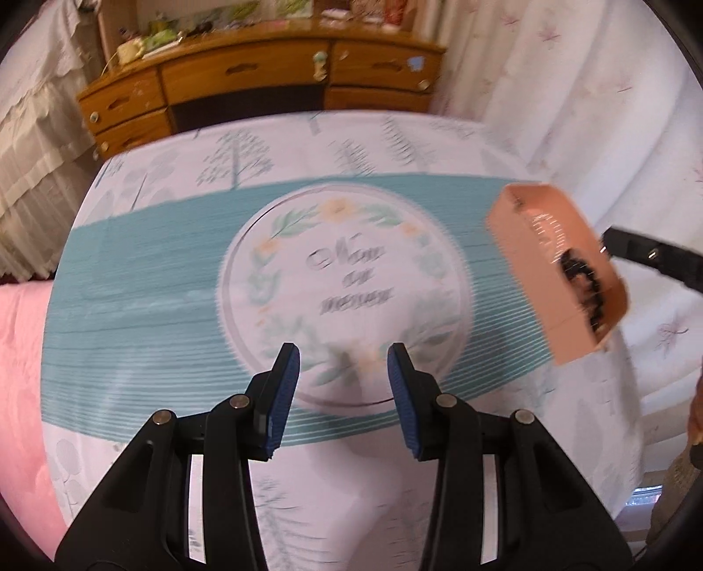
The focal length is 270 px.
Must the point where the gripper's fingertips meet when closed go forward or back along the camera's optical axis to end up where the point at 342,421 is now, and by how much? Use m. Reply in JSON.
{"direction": "forward", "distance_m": 0.025}

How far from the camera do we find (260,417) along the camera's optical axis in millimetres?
71

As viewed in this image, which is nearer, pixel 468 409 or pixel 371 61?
pixel 468 409

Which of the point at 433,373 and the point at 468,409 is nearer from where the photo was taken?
the point at 468,409

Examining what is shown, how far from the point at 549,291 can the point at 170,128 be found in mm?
1001

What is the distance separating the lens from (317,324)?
0.188 metres

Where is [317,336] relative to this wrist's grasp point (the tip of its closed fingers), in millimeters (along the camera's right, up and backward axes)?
(-19, -6, -53)

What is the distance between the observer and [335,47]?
0.545 meters

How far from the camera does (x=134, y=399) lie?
14.0 cm

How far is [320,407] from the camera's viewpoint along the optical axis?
159 millimetres

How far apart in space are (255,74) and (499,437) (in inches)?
33.99

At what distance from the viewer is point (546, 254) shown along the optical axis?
0.602 feet

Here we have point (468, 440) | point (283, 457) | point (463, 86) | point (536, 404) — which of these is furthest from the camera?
point (463, 86)

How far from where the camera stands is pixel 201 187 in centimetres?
24.7

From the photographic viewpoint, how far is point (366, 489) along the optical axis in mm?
133

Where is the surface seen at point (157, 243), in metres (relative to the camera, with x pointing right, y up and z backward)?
(-0.176, 0.031, -0.208)

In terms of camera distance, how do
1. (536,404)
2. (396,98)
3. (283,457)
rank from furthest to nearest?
(396,98)
(536,404)
(283,457)

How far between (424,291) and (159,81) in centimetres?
88.6

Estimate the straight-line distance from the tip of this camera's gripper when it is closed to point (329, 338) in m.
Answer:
0.054

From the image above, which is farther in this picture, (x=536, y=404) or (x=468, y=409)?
(x=536, y=404)

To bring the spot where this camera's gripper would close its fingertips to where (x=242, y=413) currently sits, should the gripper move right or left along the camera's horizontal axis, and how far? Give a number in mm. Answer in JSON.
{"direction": "left", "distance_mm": 31}

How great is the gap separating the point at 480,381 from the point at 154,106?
99.4 cm

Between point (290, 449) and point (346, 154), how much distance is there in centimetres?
29.2

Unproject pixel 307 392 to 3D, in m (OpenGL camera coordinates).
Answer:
(-0.024, -0.075, -0.163)

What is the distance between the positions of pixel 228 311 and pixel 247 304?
0.051ft

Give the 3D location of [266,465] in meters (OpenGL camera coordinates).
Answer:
(-0.050, -0.120, -0.135)

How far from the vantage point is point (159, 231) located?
8.48 inches
